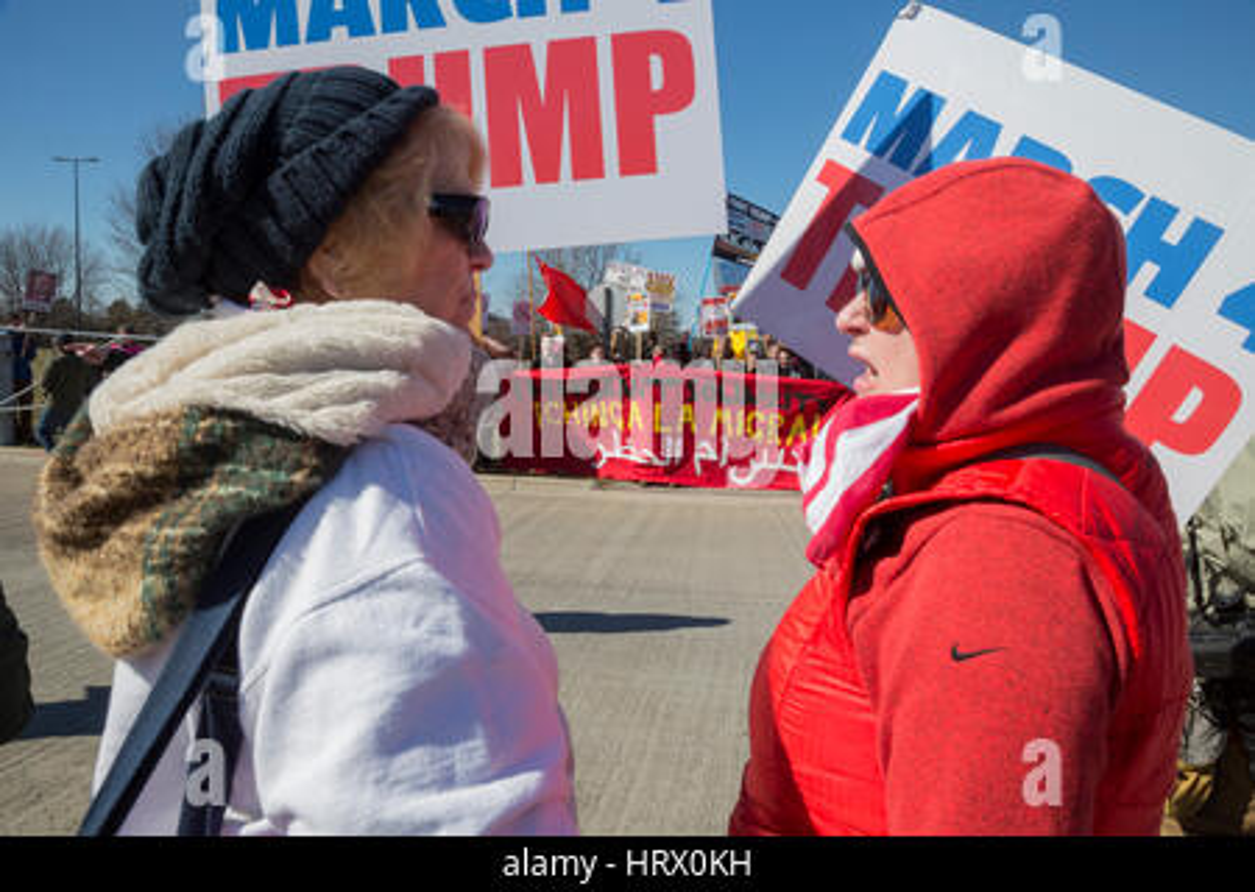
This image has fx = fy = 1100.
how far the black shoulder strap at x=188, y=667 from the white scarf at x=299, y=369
About 30.3 centimetres, straight-line.
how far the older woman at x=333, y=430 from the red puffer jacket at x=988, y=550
About 69.2 centimetres, straight-line.
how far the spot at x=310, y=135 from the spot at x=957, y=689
About 91.2 centimetres, straight-line.
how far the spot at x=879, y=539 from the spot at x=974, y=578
About 19.8 centimetres, straight-line.
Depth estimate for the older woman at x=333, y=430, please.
It's 105.2 centimetres away.
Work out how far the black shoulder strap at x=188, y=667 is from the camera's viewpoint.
The depth is 102.9 centimetres.
